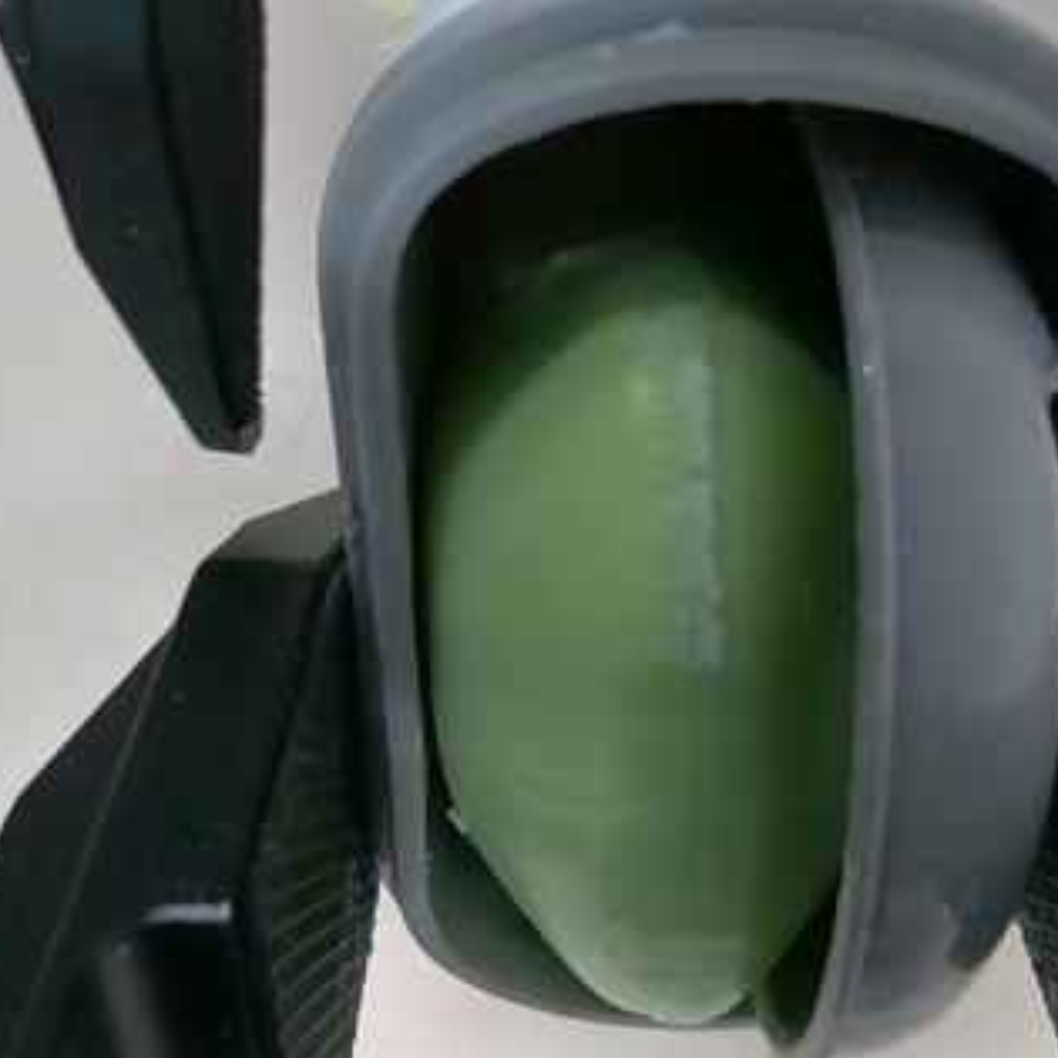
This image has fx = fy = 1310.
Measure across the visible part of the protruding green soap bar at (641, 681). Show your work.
Real size ≈ 4.1 cm
Opposite edges: (641, 240), (641, 1016)
Apparent size = 1016 - 240 = 776 px
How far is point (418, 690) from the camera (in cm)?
7.0
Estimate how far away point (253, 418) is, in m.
0.071
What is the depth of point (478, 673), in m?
0.065
